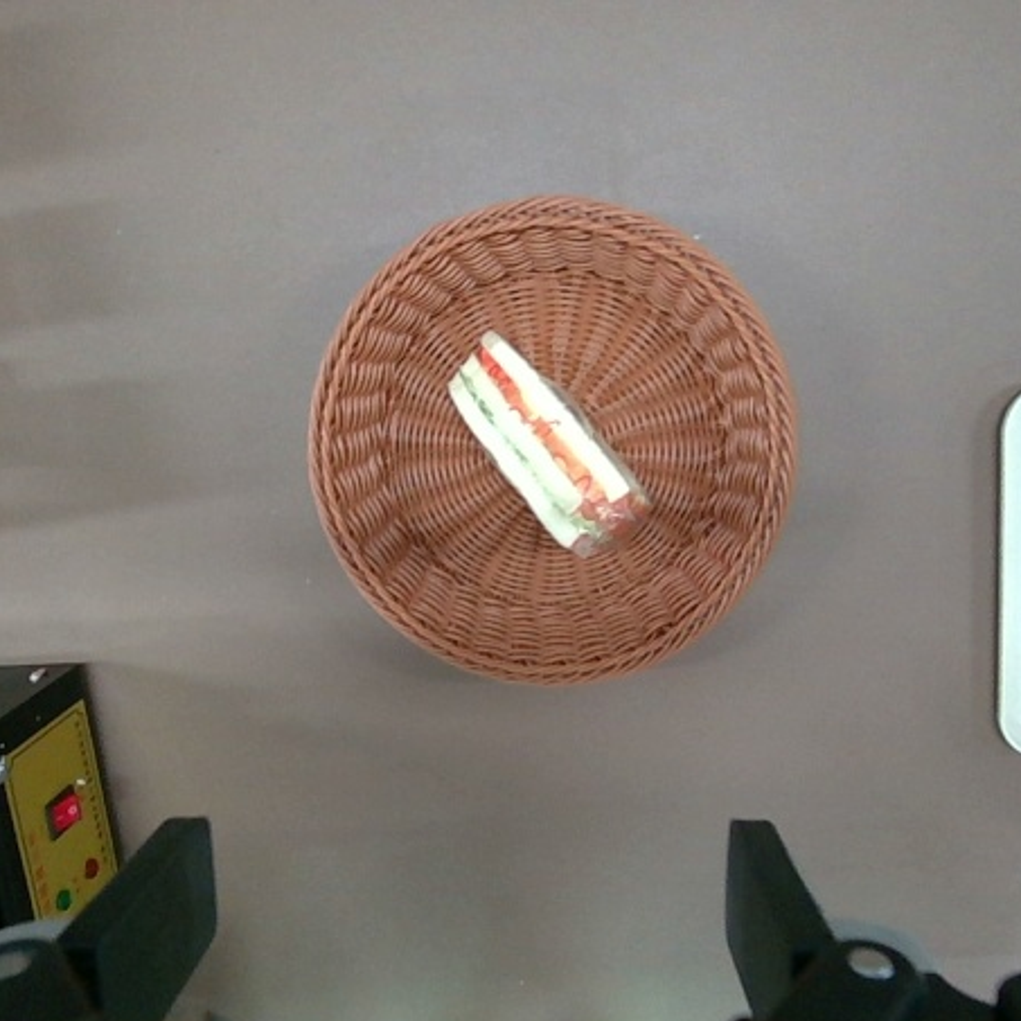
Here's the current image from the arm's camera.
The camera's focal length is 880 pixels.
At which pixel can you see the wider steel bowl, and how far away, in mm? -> no wider steel bowl in this image
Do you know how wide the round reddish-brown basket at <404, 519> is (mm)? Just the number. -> 292
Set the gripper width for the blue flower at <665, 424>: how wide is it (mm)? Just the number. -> not in frame
